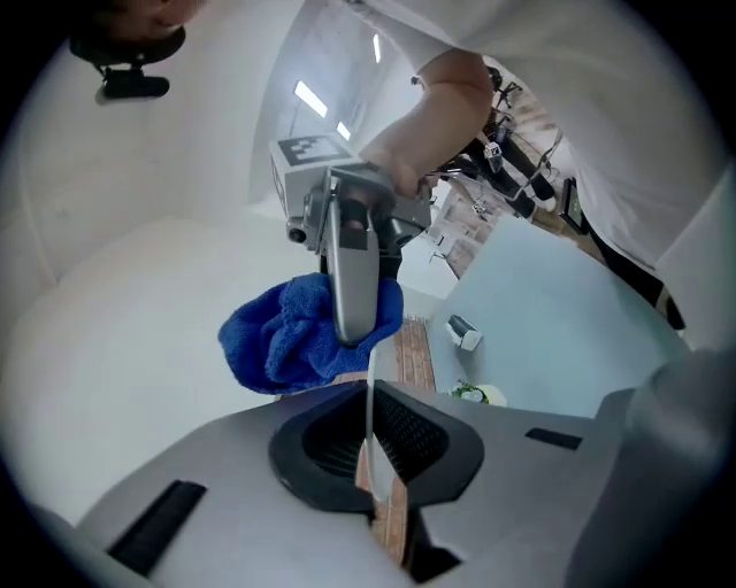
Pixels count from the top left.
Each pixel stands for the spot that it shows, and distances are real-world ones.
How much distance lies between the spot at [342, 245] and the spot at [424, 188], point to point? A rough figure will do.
About 5 in, straight-line.

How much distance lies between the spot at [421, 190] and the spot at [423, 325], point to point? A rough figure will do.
About 40 in, straight-line.

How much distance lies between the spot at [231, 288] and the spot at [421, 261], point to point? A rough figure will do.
About 54 in, straight-line.

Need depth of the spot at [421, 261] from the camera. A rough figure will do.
Approximately 58 in.

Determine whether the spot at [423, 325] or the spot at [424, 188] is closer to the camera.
The spot at [424, 188] sits closer.

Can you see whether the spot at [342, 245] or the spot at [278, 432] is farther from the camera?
The spot at [342, 245], I'd say.

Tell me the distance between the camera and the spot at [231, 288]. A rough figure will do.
It's 25 in away.

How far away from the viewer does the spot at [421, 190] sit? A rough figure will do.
Its depth is about 7 in.

